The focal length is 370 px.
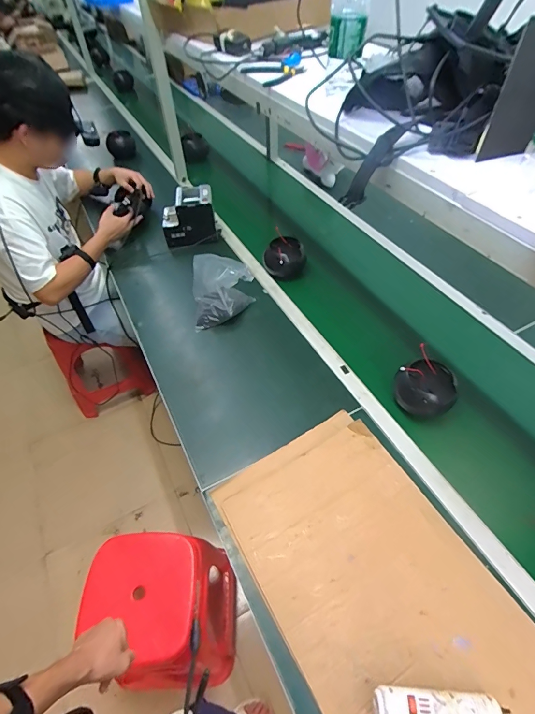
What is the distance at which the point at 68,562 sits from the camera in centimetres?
131.7

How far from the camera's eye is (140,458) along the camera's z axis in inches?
64.98

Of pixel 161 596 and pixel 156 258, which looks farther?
pixel 156 258

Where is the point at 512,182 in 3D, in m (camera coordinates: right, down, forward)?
(0.316, -0.225, 0.475)

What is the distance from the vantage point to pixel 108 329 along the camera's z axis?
1.370 m

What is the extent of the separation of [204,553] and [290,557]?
43.4 cm

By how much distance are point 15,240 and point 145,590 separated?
3.280 feet

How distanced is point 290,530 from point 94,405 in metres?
1.305

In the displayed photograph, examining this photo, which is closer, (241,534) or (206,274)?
(241,534)

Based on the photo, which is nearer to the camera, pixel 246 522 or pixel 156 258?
pixel 246 522

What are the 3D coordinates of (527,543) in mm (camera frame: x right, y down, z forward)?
(702, 503, 993)

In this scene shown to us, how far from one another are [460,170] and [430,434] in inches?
35.54

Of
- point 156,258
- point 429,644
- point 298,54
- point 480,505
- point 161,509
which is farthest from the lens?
point 161,509

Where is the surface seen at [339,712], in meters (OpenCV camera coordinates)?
(0.103, 0.505, 0.522)

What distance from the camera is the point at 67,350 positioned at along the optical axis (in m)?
1.453

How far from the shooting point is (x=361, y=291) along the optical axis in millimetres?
1327

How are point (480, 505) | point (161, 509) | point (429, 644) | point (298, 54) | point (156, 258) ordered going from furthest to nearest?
point (161, 509) → point (156, 258) → point (480, 505) → point (298, 54) → point (429, 644)

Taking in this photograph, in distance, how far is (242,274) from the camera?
1.036 meters

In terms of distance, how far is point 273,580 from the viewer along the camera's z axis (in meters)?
0.627

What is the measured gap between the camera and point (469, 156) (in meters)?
0.521

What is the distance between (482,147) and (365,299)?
81.6 cm

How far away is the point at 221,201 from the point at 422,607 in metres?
1.806

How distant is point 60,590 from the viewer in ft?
4.224
